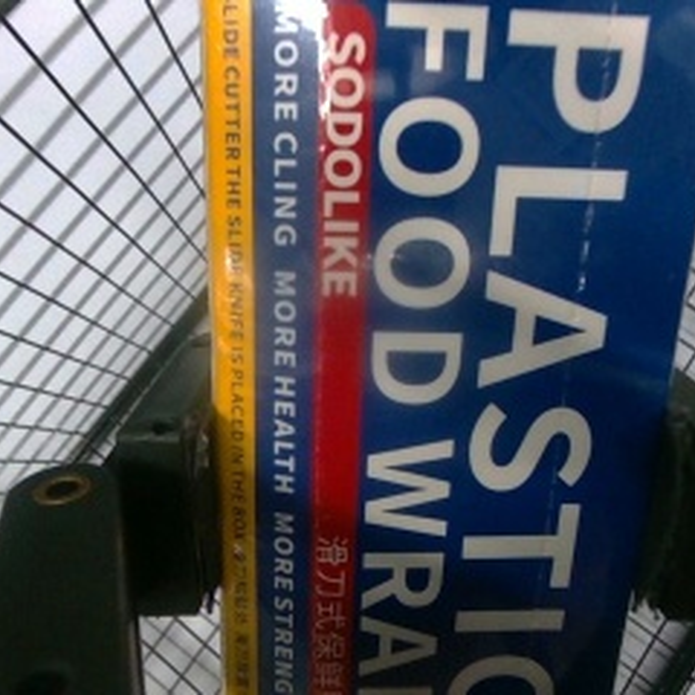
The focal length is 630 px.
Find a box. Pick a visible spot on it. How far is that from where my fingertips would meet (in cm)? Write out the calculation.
Where the fingertips would meet: pixel (396, 383), depth: about 11.2 cm
Box: pixel (461, 146), depth: about 5.6 cm
Ahead = object depth - fingertip depth = 5.6 - 11.2 = -5.6 cm
Right of the fingertips: about 0.1 cm
Down from the fingertips: about -2.4 cm
Total distance = sqrt(ahead^2 + right^2 + down^2) = sqrt((-5.6)^2 + 0.1^2 + (-2.4)^2) = 6.1 cm
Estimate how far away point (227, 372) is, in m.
0.062
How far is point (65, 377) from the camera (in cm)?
19.6
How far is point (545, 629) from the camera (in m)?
0.068
